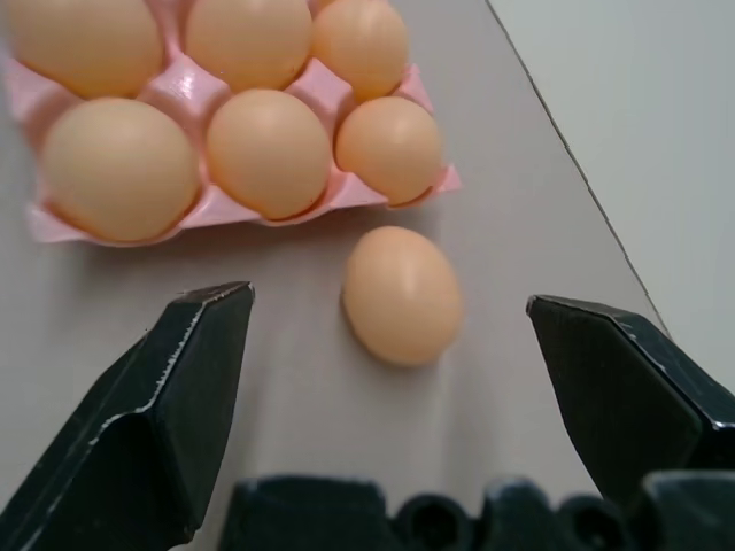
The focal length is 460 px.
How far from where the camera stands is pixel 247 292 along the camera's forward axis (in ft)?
0.324

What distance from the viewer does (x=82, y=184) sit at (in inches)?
4.48

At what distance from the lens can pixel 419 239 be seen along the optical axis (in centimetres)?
15.1

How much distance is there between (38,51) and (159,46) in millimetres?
33

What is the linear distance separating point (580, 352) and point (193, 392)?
66 mm

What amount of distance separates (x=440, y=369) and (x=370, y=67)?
11.4 centimetres

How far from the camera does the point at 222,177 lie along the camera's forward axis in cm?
13.4

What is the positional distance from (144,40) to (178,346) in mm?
114

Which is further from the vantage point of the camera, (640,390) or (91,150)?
(91,150)

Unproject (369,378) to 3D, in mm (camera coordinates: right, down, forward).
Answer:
(2, 35, 151)

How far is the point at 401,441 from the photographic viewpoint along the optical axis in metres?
0.145

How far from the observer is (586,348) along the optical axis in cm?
8.0

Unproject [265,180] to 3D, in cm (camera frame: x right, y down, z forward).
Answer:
(-2.9, -2.8, 13.5)

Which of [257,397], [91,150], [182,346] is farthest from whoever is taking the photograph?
[257,397]

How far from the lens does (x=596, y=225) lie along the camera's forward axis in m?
0.235

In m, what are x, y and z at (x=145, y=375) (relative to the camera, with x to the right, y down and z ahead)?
(-0.029, 0.014, 0.060)

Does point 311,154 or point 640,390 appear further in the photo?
point 311,154

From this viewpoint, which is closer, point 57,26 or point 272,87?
point 57,26

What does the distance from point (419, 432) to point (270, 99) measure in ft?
0.381

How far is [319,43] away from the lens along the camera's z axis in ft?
0.537

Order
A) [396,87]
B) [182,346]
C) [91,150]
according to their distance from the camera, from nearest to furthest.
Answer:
1. [182,346]
2. [91,150]
3. [396,87]

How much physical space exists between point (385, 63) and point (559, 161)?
127mm

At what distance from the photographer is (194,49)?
0.486ft
